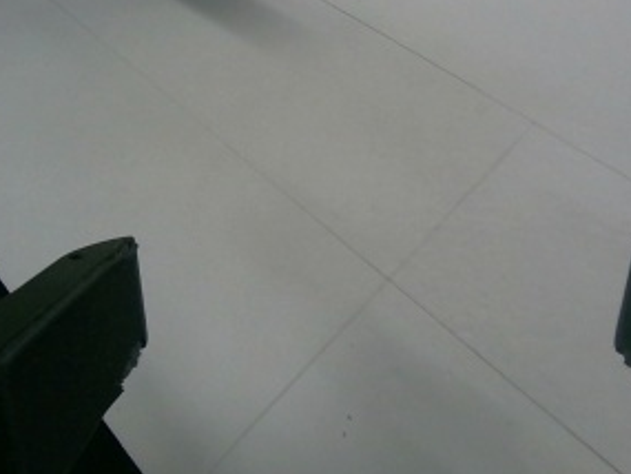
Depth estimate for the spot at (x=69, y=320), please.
7.0 cm

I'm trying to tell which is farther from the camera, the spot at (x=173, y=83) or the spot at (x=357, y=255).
the spot at (x=173, y=83)

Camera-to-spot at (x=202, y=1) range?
26.2 cm

